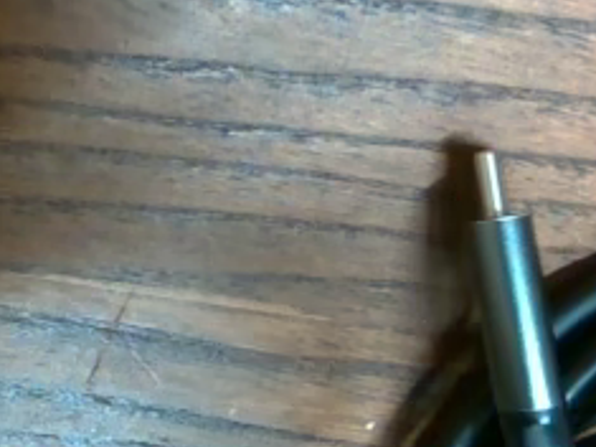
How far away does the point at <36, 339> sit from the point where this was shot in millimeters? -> Its depth is about 90 millimetres.
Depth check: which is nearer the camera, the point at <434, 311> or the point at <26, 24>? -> the point at <26, 24>
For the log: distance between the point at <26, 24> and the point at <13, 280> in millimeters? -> Estimated: 28 millimetres.
